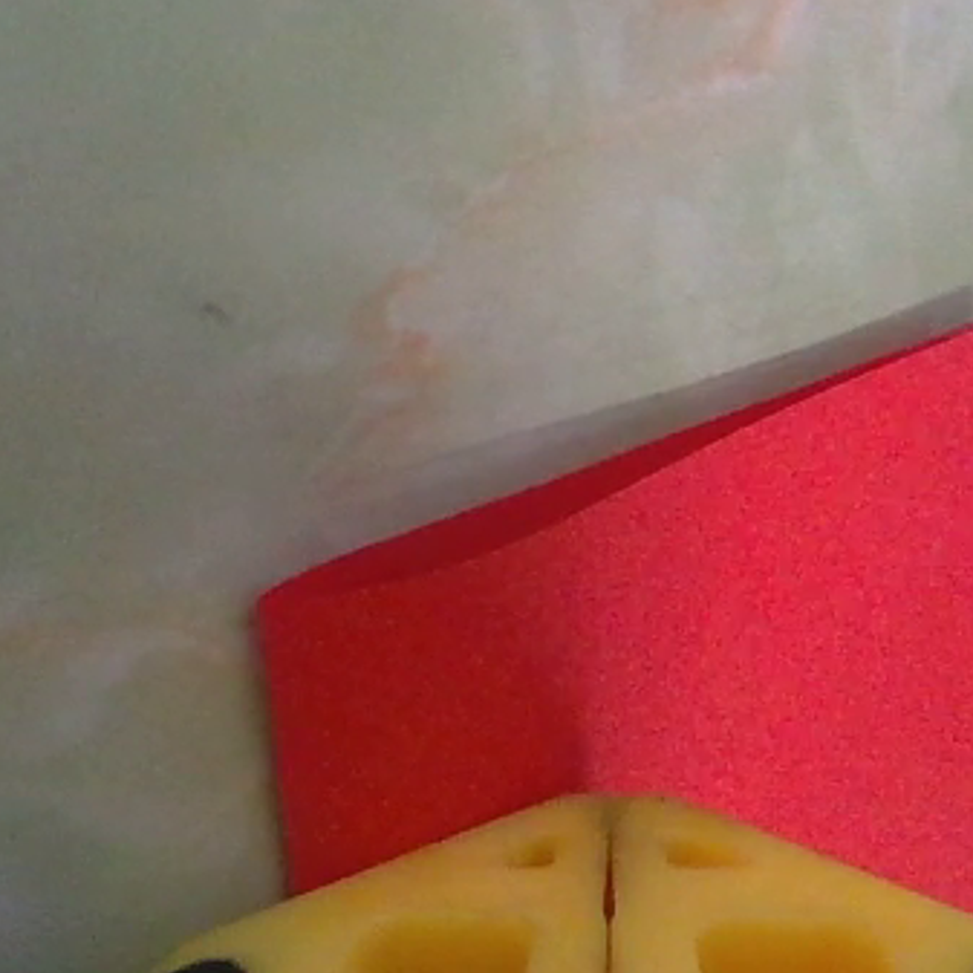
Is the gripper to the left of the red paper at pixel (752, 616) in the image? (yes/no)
yes

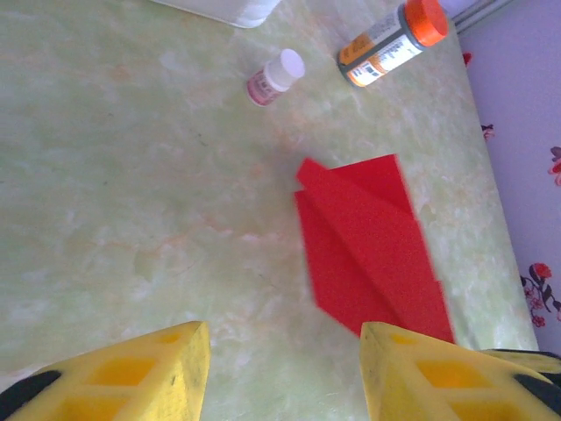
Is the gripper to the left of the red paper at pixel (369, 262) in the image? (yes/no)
yes

